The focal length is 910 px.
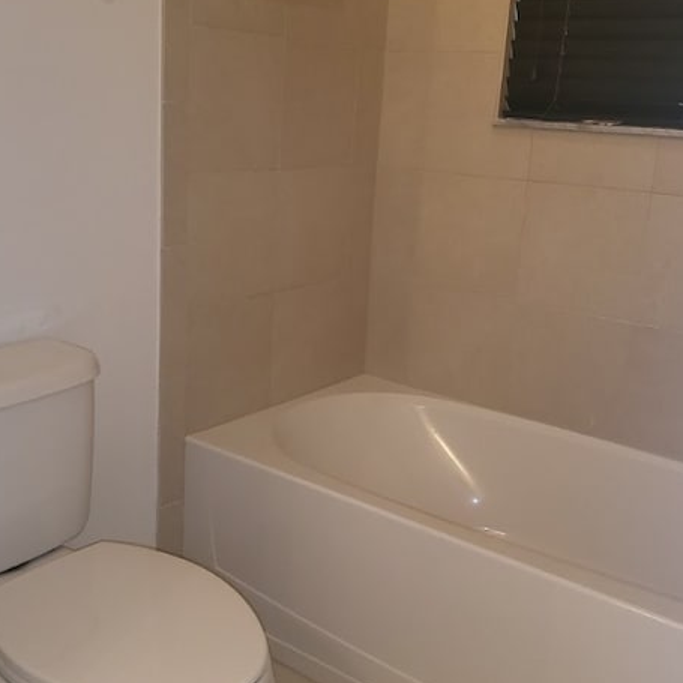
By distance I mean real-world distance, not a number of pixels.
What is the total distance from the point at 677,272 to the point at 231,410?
43.5 inches

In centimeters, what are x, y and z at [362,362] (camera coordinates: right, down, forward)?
(6, 6, 271)

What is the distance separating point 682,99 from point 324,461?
1219 mm

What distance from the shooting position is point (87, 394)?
5.54ft

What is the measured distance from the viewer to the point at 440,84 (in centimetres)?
240

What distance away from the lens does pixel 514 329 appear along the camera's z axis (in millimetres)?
2397

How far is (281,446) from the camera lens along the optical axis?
2.26 meters

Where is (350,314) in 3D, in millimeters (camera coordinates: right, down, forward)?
(25, -78, 2611)

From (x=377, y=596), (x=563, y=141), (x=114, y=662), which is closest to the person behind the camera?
(x=114, y=662)

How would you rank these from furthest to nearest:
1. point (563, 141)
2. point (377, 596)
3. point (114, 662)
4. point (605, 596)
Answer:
1. point (563, 141)
2. point (377, 596)
3. point (605, 596)
4. point (114, 662)

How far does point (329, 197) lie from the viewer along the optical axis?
241cm

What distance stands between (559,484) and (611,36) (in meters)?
1.08

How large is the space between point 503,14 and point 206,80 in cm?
79

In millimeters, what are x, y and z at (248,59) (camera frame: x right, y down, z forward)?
(-213, -647, 2064)

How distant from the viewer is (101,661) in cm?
133

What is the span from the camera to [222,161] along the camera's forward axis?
207 centimetres

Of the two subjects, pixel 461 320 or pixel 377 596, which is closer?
pixel 377 596

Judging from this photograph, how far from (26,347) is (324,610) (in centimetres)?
85

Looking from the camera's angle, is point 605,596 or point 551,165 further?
point 551,165

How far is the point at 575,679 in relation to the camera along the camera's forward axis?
5.43 ft

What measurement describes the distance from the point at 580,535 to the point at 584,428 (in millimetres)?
264

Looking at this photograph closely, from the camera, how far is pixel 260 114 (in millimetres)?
2134
